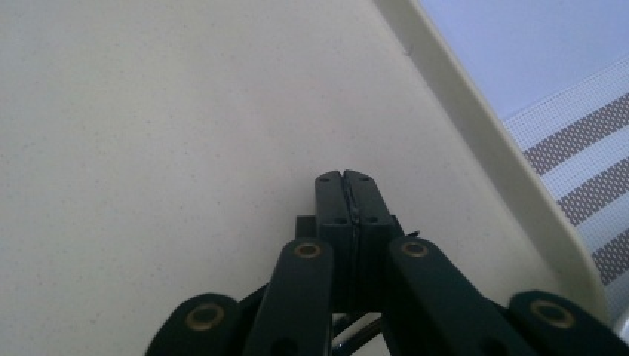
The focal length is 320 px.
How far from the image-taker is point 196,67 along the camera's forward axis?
123 millimetres

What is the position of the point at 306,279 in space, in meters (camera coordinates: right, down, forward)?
(-0.001, 0.019, 0.061)

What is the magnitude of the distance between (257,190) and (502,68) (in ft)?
0.388

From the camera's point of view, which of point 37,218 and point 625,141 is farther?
point 625,141

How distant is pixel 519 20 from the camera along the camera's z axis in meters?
0.149

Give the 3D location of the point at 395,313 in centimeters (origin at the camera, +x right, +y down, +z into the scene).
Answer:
(1.7, 2.8, 6.6)

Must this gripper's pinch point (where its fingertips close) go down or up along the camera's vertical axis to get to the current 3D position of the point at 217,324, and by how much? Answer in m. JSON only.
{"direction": "down", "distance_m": 0.017}

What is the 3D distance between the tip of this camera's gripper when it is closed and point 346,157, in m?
0.017

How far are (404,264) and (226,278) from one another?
2.56 inches

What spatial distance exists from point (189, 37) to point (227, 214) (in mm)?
72

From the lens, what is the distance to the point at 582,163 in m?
0.132

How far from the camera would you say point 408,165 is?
0.403ft

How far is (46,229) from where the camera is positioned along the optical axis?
103 mm

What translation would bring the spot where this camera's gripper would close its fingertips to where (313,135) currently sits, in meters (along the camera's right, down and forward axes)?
(-0.009, -0.022, 0.009)

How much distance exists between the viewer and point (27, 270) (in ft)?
0.327

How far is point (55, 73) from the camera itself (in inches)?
4.58

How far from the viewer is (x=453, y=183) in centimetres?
12.3

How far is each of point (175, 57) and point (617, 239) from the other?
0.607 feet

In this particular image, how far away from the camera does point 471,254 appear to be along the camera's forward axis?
117 millimetres

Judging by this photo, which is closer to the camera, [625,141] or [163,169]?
[163,169]

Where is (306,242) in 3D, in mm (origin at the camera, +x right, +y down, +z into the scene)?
(-2, 15, 73)

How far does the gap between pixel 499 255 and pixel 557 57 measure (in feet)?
0.320

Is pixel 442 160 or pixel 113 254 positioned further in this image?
pixel 442 160

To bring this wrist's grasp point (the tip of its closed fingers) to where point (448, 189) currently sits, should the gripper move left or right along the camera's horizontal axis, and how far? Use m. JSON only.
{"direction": "right", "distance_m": 0.042}

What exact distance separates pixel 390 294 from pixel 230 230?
0.062 metres
